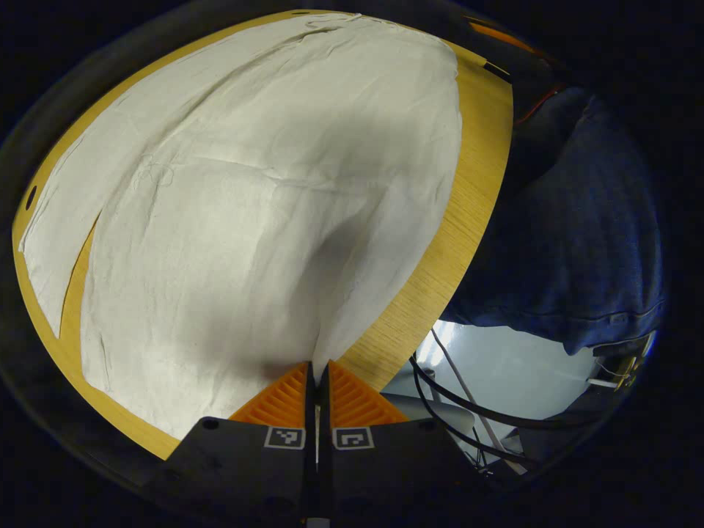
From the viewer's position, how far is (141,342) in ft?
0.363

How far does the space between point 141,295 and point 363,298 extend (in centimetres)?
15.4

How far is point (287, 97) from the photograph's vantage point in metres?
0.140

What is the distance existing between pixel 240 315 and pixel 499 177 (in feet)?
0.813

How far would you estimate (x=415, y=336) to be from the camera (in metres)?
0.154

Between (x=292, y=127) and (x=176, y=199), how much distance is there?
10.1 centimetres

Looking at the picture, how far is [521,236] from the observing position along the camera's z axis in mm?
205

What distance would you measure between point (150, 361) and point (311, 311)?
0.444 ft

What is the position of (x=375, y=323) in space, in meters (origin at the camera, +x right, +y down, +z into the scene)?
(0.016, 0.044, 0.150)

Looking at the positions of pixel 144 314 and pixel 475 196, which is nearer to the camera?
pixel 144 314

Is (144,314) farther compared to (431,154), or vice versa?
(431,154)

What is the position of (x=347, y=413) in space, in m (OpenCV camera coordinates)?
(0.001, 0.075, 0.084)

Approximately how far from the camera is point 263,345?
13.1 centimetres

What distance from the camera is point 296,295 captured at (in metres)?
0.136

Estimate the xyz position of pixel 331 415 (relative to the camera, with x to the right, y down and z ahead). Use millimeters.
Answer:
(-6, 74, 82)

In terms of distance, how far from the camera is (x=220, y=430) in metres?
0.054

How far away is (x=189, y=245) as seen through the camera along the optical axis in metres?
0.122

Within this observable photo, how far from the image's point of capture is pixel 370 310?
0.146m

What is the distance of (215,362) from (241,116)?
0.683 feet

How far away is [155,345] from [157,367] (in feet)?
0.072
